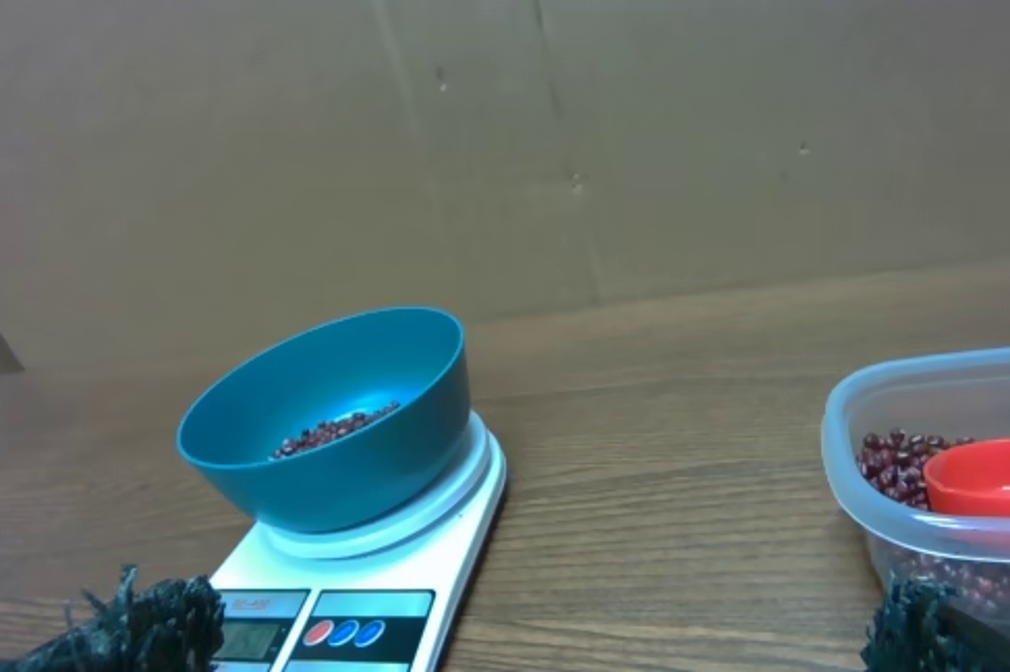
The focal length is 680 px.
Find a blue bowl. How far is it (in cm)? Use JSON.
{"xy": [378, 359], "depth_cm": 46.4}
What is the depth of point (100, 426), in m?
0.67
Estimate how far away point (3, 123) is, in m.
0.71
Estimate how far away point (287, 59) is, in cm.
60.6
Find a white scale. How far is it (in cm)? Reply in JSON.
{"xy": [345, 598], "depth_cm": 34.1}
